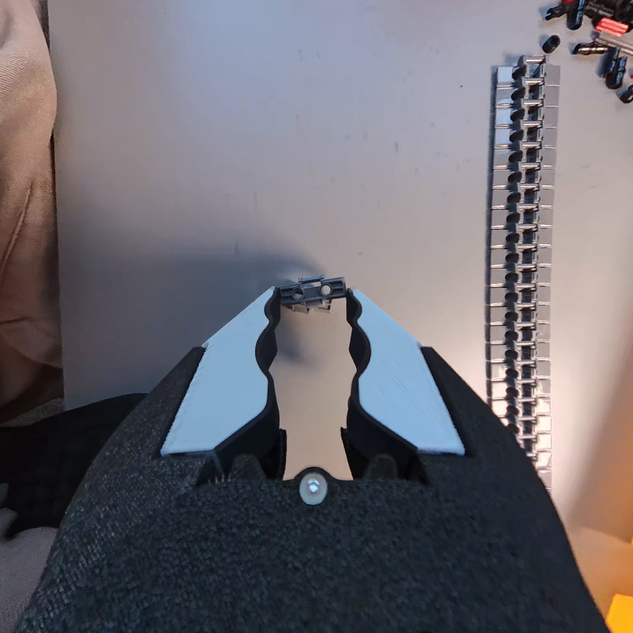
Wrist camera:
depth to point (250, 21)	16 centimetres.
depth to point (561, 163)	17 centimetres.
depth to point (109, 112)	16 centimetres.
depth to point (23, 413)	23 centimetres.
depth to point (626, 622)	17 centimetres.
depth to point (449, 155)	17 centimetres.
